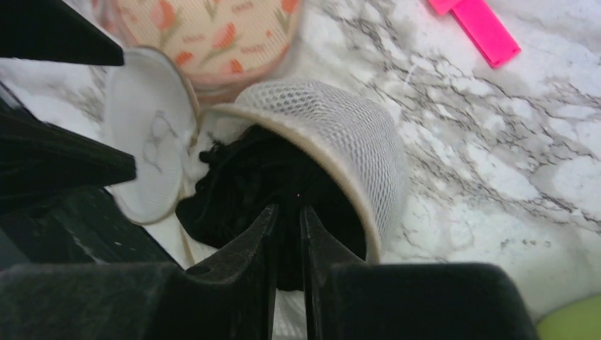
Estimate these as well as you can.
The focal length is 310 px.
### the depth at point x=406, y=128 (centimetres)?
29

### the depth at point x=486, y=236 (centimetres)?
28

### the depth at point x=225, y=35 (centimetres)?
28

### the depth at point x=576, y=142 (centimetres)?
27

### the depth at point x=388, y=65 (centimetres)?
29

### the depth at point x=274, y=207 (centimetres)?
14

